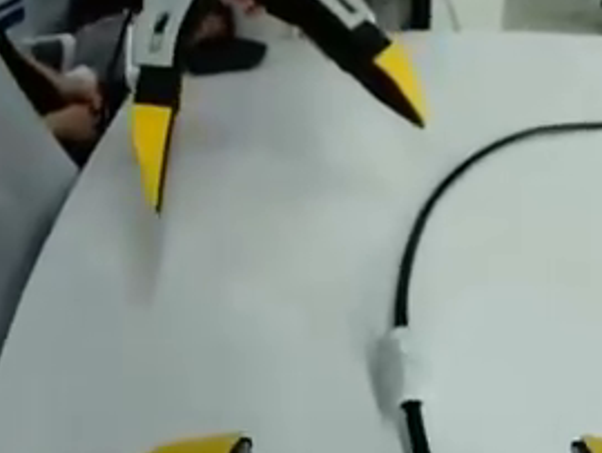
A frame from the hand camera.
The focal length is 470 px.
Between the point at [108, 407] and the point at [469, 108], the lens is nearest to the point at [108, 407].
The depth of the point at [355, 286] is 23 cm.
The point at [337, 382] has a depth from the camera of 19 cm.
